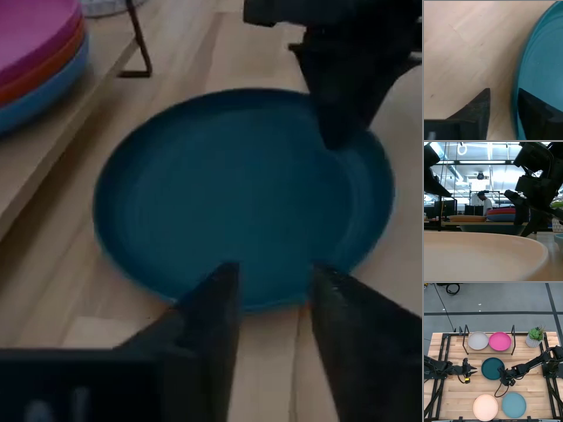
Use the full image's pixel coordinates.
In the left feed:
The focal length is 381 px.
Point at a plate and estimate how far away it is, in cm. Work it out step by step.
Location: (241, 193)
Opposite edges: (94, 200), (393, 200)
Apparent span = 393 − 94 = 299 px
True span ≈ 19.7 cm
Depth = focal length × true span ÷ apparent span = 381 × 19.7 ÷ 299 = 25.1 cm
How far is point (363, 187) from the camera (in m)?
0.266
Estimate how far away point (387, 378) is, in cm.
6.2
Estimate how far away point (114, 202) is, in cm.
26.8
